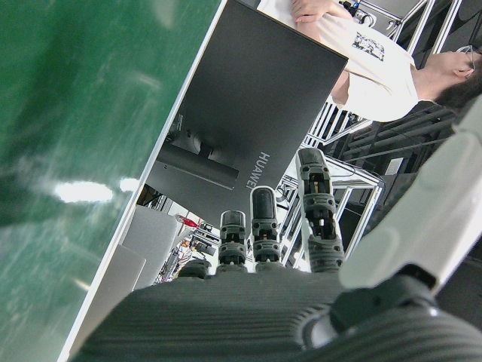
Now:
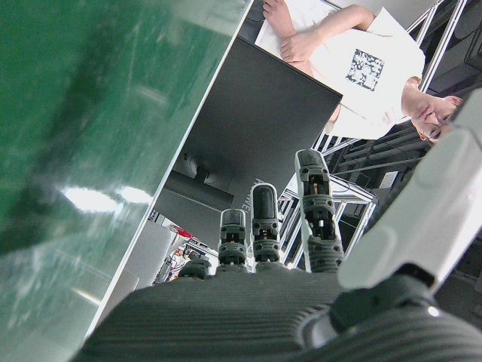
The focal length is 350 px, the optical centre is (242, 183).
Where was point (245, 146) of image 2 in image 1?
[249, 119]
